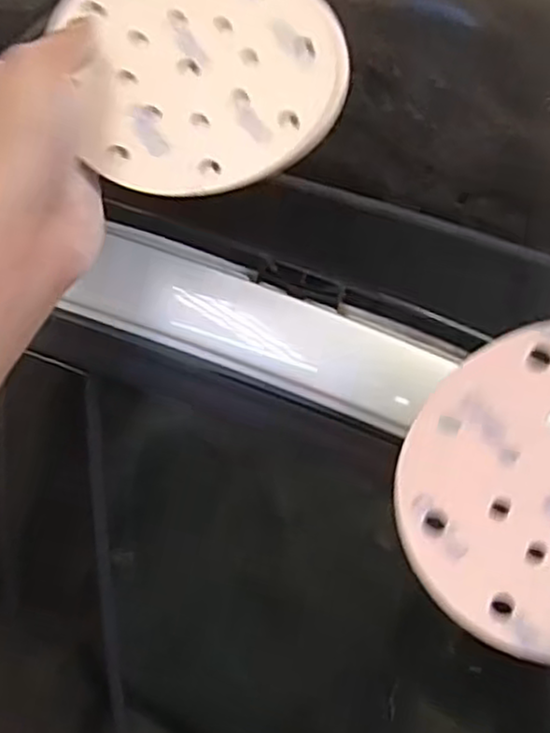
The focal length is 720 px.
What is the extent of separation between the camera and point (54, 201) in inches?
11.54

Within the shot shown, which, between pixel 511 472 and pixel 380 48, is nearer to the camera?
pixel 511 472

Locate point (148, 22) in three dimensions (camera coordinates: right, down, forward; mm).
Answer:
(-67, -178, 372)

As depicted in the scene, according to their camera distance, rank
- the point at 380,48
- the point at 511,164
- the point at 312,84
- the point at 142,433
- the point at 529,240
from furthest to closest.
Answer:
the point at 142,433 > the point at 380,48 > the point at 511,164 > the point at 529,240 > the point at 312,84

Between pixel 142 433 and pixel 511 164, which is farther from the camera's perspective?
pixel 142 433

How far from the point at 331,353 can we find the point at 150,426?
324 millimetres

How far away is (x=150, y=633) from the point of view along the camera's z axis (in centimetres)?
72.0

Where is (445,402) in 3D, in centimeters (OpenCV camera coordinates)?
(7.3, 1.6, 32.6)

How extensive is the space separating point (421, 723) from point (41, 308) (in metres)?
0.736

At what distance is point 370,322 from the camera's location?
17.53 inches

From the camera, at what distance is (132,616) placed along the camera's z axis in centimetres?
71.4

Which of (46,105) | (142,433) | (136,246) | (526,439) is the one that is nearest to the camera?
(46,105)

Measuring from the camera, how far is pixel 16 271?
279 mm

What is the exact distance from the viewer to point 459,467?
330 millimetres

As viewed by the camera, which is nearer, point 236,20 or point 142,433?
point 236,20

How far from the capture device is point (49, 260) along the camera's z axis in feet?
0.963

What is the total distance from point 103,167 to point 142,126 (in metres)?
0.030

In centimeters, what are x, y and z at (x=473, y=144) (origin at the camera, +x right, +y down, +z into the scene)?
(14.8, -16.9, 57.1)

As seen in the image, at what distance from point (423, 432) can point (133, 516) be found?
45.0 centimetres

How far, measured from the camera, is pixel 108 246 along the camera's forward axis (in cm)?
43.6

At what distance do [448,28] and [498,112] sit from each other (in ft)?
0.467

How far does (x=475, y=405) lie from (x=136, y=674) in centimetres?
53.1

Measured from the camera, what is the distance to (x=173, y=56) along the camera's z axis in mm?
368
